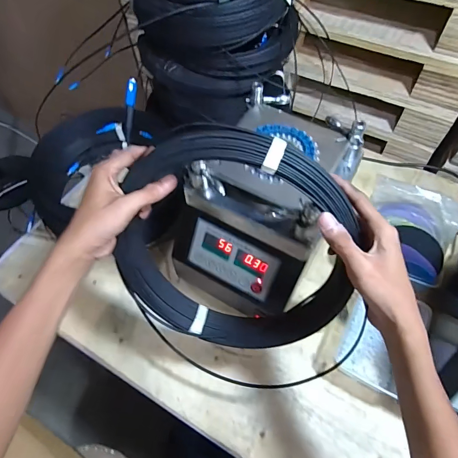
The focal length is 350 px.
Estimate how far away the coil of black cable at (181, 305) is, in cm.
42.5
